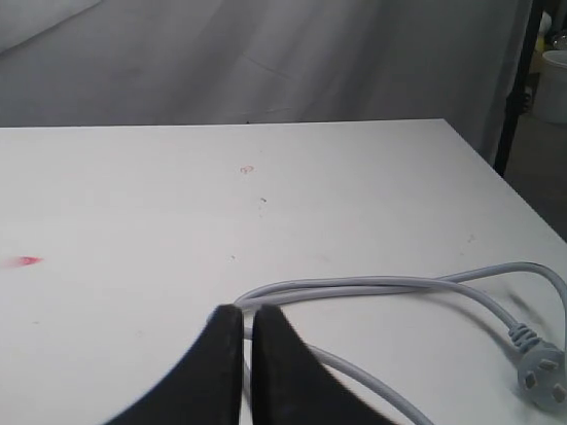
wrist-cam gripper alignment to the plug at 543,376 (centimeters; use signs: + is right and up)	[+18.3, -12.0]
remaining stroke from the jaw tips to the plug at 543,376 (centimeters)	15.5
